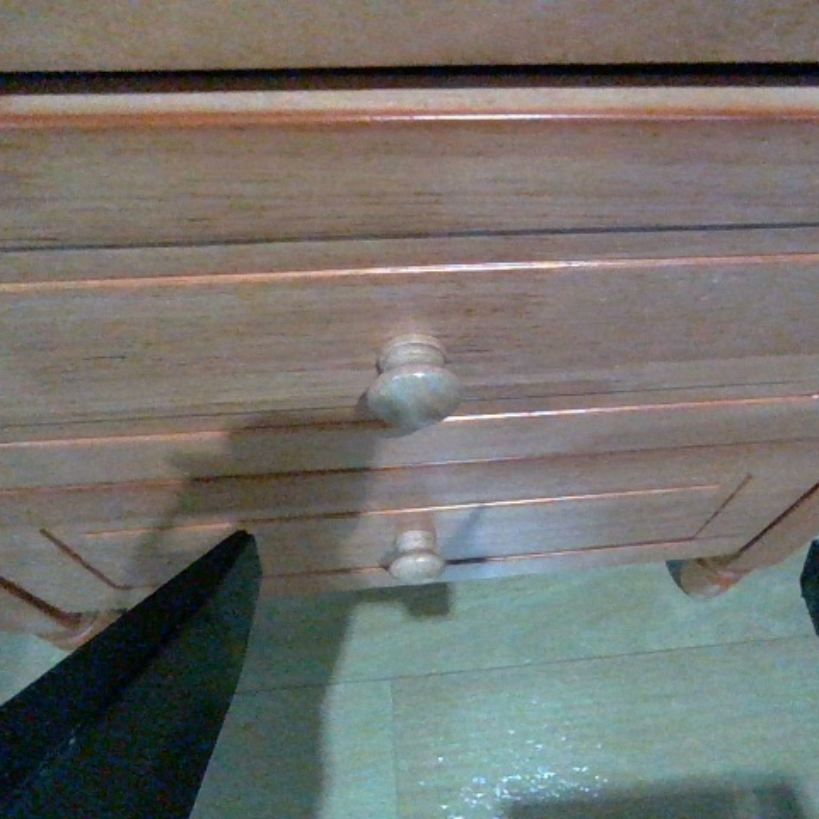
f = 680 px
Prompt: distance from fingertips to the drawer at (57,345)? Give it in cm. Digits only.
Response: 11.9

